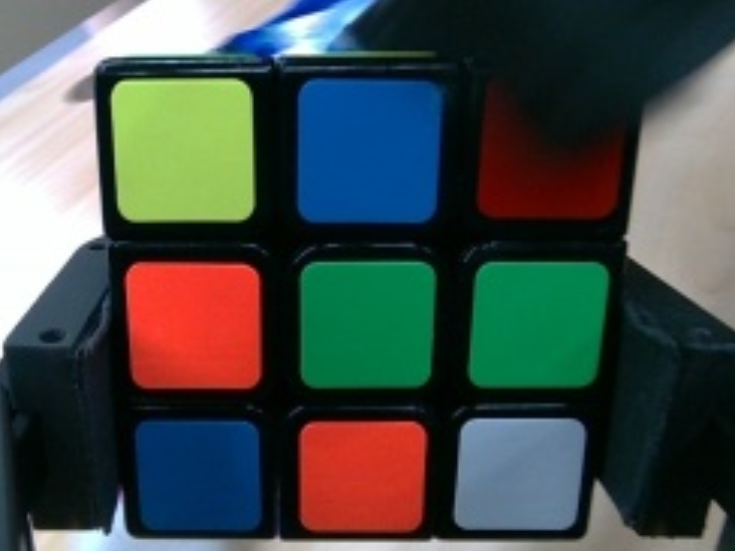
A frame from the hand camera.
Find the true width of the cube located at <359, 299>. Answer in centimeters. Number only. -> 1.6
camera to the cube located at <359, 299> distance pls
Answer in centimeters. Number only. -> 8.1
